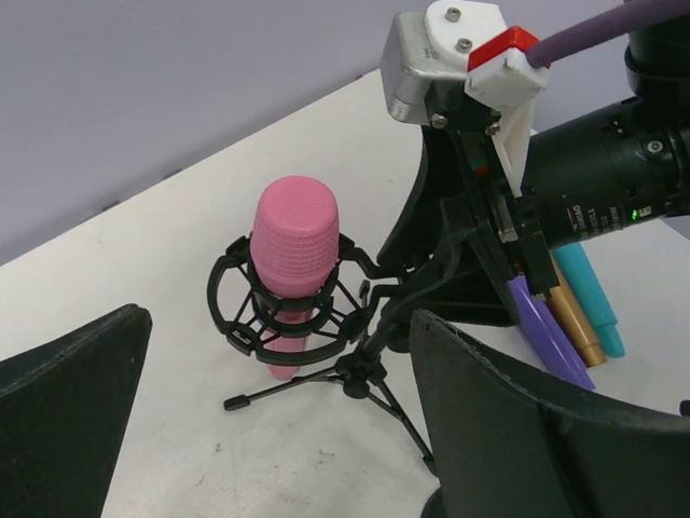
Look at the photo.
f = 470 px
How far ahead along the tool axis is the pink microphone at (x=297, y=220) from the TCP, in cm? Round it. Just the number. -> 7
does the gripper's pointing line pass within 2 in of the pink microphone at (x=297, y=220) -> Yes
